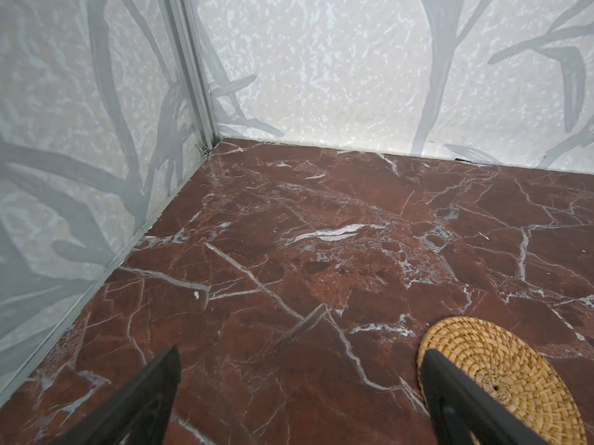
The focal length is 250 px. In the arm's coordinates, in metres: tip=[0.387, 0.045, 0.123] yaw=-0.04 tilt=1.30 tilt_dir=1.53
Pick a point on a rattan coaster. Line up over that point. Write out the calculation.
Rattan coaster: pixel (503, 370)
Spot straight below the gripper: (299, 434)
Offset right in the image ~ 0.159 m
Offset up in the image ~ 0.033 m
Image right, in the arm's axes = (cos(yaw), sin(yaw)) = (cos(-0.04), sin(-0.04)) = (0.999, -0.040)
Image up, in the arm's axes = (-sin(yaw), cos(yaw)) = (0.040, 0.999)
Move = offset right * image right + offset up * image up = 0.159 * (0.999, -0.040) + 0.033 * (0.040, 0.999) = (0.160, 0.027) m
New position = tip + move = (0.387, 0.045) + (0.160, 0.027) = (0.547, 0.072) m
Distance to move = sqrt(0.160**2 + 0.027**2) = 0.162 m
Already lined up (within 0.02 m)? 0.162 >= 0.02, so no
